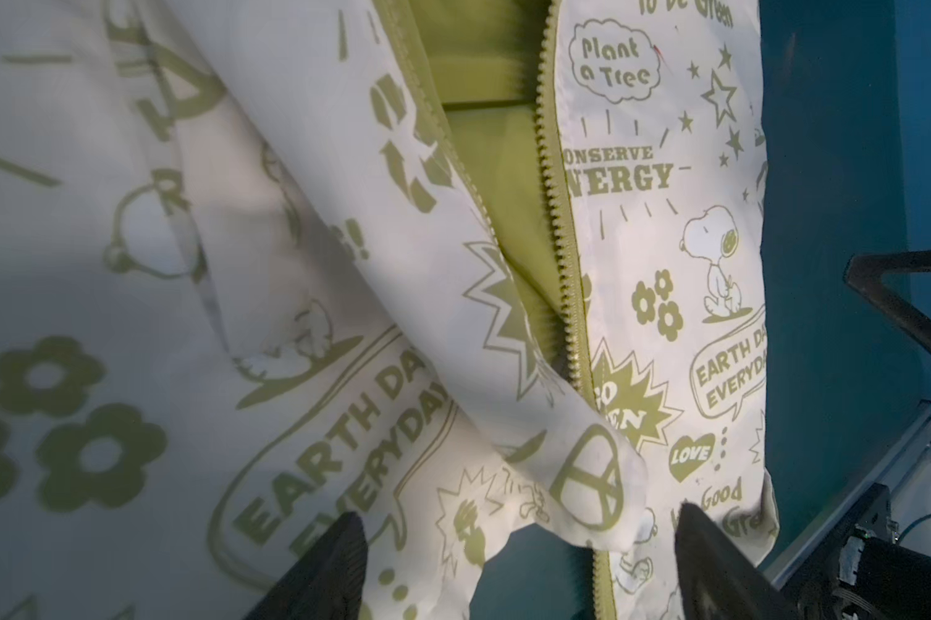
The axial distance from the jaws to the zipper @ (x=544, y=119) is 9.6 centimeters.
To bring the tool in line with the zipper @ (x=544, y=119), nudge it right.
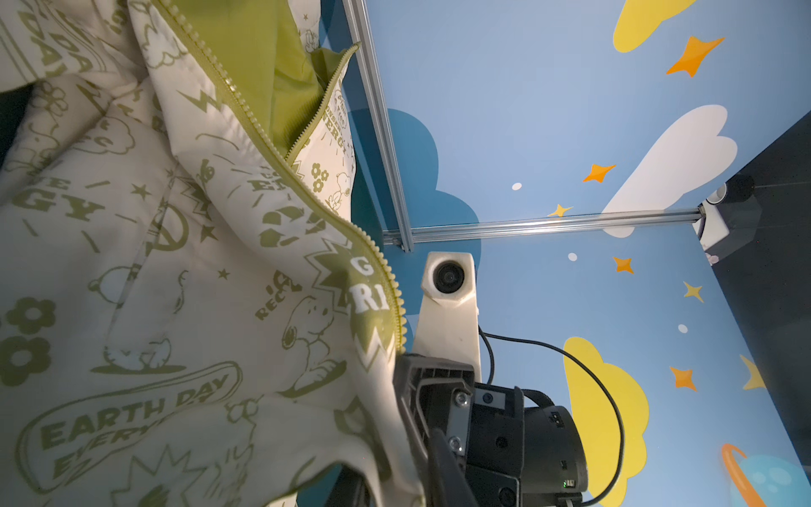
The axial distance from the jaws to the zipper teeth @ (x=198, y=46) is 11.8 centimeters.
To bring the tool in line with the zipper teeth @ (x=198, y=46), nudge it left.
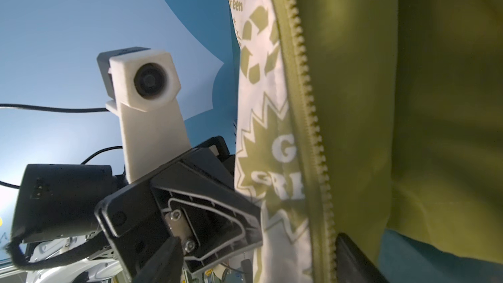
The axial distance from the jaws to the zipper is 1.9 centimeters.
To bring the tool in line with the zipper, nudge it right.
